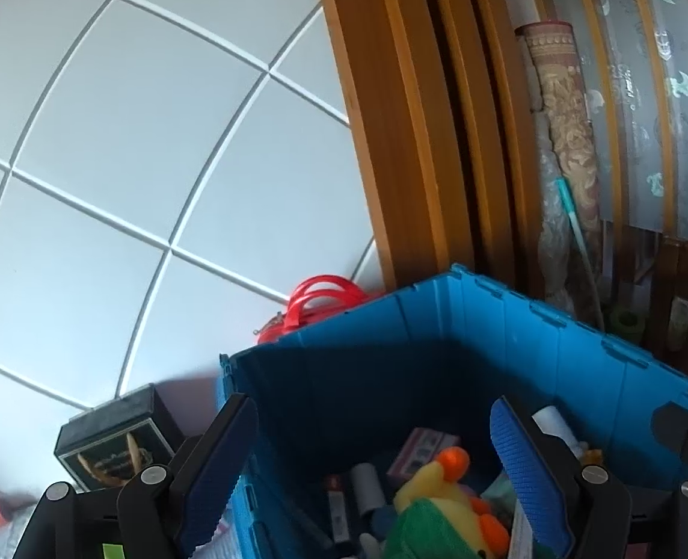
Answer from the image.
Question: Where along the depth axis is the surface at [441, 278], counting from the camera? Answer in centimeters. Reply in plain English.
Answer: The camera sees the surface at [441, 278] at a depth of 59.4 centimeters.

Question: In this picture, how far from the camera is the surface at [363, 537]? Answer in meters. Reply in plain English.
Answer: The camera is separated from the surface at [363, 537] by 0.285 meters.

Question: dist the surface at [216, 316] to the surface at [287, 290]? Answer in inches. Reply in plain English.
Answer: From the surface at [216, 316] to the surface at [287, 290] it is 6.7 inches.

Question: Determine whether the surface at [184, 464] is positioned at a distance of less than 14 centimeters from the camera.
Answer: Yes.

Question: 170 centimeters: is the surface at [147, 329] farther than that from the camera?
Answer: No.

